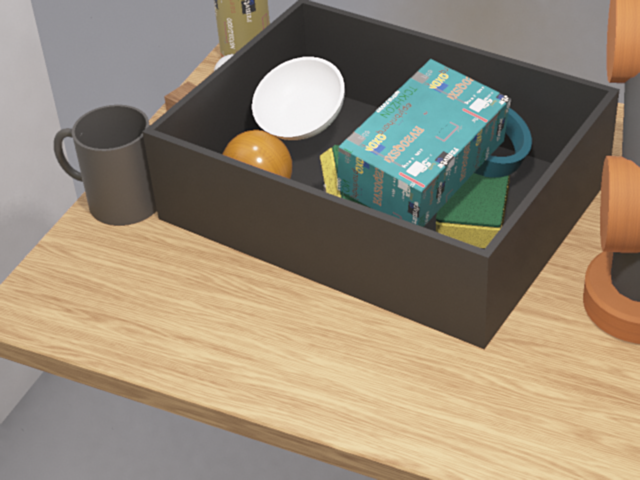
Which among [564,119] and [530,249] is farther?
[564,119]

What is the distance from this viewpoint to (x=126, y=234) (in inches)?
54.85

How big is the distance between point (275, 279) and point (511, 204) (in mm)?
274

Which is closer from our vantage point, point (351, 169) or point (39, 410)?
point (351, 169)

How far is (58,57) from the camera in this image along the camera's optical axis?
284.7 centimetres

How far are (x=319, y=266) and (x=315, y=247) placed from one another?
0.03 meters

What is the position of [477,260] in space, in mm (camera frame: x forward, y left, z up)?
(1165, -143, -19)

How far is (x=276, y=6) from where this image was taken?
9.706 feet

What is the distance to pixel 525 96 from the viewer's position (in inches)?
55.25

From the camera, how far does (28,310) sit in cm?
131.2

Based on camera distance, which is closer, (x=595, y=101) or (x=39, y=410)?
(x=595, y=101)

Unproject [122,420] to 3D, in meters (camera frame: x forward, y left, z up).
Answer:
(2.038, 0.314, -0.287)

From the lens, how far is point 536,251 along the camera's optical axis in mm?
1275

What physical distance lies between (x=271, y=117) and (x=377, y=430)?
1.365ft

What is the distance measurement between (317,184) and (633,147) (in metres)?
0.40

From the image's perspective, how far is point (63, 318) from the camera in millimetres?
1300

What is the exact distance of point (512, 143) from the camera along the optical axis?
145.4 centimetres
